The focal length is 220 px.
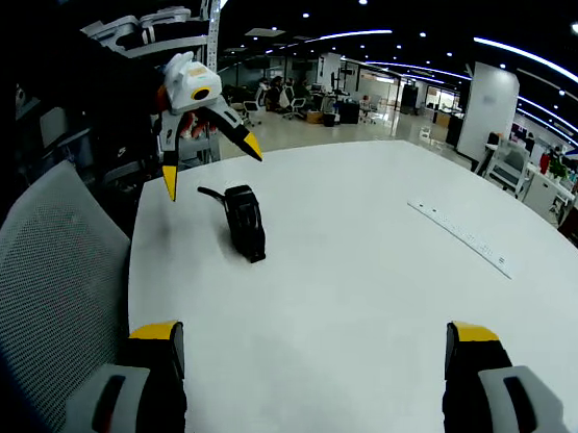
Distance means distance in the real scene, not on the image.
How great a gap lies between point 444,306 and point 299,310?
0.204 metres

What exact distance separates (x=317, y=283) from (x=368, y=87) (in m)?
6.479

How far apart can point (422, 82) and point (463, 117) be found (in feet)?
6.225

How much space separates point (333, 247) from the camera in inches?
13.48

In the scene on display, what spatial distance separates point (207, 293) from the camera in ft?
0.873

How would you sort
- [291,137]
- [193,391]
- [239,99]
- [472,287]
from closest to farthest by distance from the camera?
[193,391], [472,287], [291,137], [239,99]

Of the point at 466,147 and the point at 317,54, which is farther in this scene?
the point at 317,54

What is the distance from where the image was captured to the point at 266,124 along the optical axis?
4311mm

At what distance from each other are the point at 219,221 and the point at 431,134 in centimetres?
594.2

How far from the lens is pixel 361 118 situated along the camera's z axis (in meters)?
4.774

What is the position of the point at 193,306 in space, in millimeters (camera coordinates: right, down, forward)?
(-124, 113, 246)

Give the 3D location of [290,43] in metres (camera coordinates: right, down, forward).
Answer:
(-0.096, -5.197, 5.125)

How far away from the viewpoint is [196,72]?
227mm

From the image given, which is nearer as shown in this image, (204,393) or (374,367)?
(204,393)

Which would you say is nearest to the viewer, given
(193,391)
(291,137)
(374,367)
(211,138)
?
(193,391)

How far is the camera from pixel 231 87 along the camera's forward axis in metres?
4.514

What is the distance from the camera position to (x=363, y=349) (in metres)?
0.201

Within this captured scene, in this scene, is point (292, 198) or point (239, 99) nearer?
point (292, 198)

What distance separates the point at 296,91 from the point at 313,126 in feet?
5.118

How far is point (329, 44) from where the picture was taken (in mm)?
5088

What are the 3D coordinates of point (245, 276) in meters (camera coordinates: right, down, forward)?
(-0.061, 0.082, 0.293)

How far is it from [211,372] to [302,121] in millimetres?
4951

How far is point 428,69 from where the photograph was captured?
4247 millimetres
